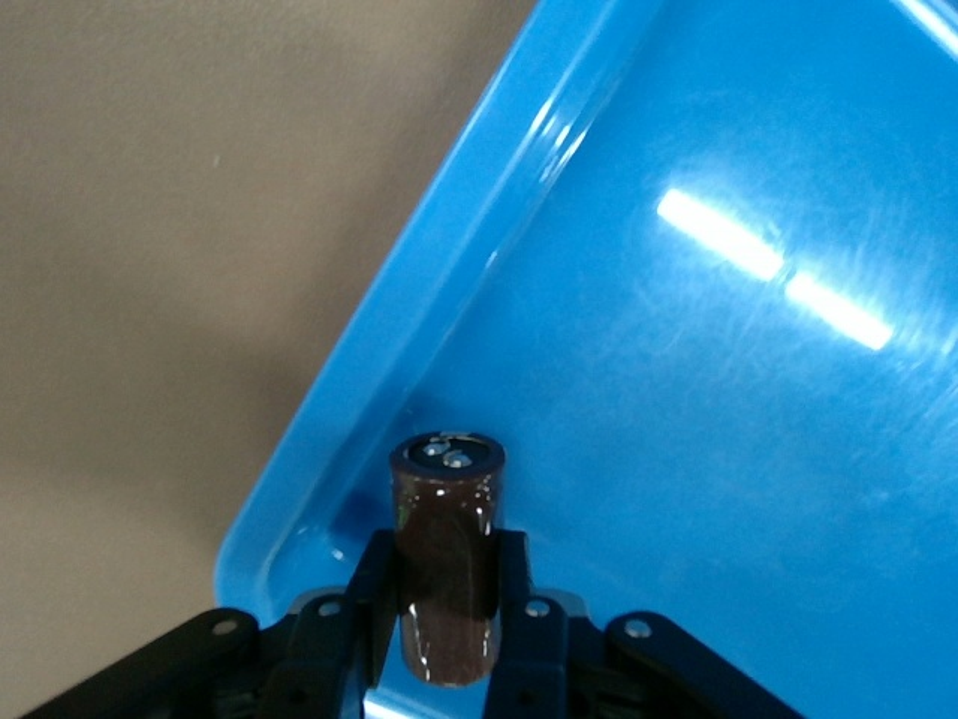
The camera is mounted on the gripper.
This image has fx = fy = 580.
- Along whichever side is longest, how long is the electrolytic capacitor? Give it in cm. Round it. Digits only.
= 6
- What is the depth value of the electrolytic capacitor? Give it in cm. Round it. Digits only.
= 14
